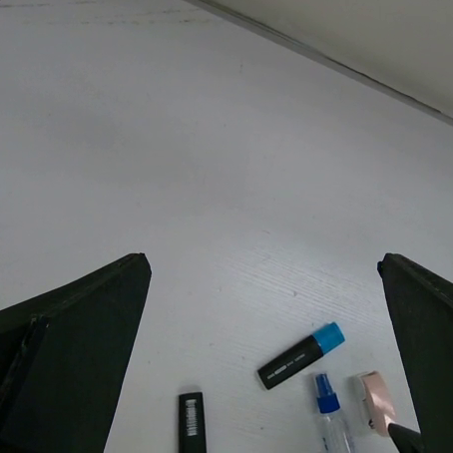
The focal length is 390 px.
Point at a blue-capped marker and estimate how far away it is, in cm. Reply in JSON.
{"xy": [315, 345], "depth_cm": 43.5}
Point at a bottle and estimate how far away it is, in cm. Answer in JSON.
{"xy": [333, 425], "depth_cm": 41.8}
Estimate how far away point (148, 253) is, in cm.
43.2
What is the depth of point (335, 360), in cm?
45.3
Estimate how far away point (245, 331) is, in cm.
43.5
